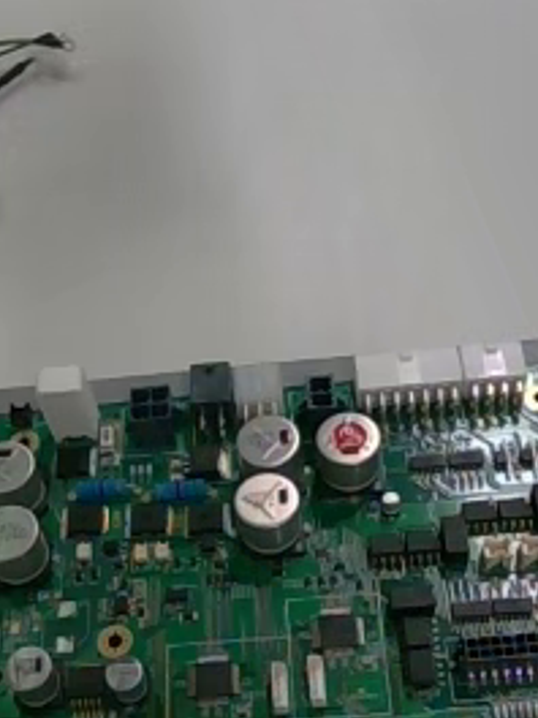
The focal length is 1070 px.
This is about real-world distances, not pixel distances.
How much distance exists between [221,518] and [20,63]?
497mm

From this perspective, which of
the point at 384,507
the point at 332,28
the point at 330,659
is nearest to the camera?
the point at 330,659

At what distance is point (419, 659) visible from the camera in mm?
269

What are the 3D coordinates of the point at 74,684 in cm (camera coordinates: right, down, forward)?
(-5.1, 8.6, 27.2)

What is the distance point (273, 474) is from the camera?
299 millimetres

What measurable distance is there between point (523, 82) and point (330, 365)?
391 mm

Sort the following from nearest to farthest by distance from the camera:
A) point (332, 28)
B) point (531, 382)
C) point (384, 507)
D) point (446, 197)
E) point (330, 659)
point (330, 659)
point (384, 507)
point (531, 382)
point (446, 197)
point (332, 28)

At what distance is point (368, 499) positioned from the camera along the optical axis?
0.303 m

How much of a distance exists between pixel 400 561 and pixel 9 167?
0.440 metres

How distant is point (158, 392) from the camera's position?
319 mm

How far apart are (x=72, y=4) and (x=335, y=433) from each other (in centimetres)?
54.8

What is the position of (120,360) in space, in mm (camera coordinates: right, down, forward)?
(-74, 2, 539)

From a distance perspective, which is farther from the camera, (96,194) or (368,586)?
(96,194)

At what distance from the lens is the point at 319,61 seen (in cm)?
68.8

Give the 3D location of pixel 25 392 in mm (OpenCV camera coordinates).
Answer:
(-77, 11, 335)

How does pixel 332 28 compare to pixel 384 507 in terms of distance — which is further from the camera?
pixel 332 28

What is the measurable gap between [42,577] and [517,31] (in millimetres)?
519

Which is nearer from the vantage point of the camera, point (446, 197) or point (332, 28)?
point (446, 197)

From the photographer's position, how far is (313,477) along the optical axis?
308 millimetres

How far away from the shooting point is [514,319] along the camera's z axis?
534 millimetres

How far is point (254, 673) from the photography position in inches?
10.75

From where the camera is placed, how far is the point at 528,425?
31.3cm

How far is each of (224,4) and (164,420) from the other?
492mm
